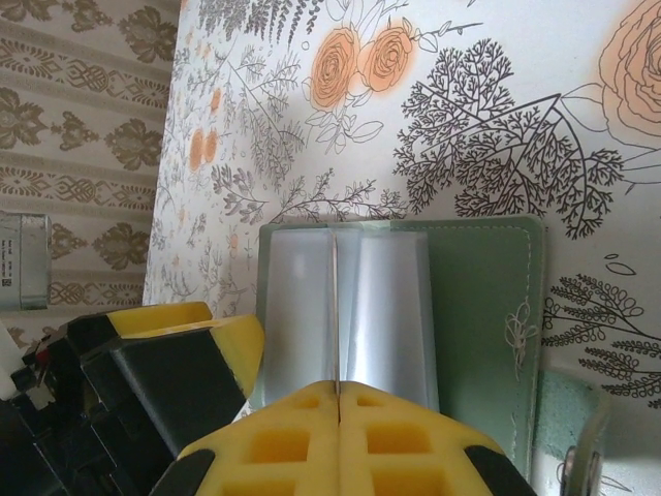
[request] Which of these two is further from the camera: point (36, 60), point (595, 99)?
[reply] Point (36, 60)
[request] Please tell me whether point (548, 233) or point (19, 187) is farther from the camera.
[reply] Point (19, 187)
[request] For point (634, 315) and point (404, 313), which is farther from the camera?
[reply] Point (404, 313)
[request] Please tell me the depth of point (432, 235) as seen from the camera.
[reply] ~14.2 cm
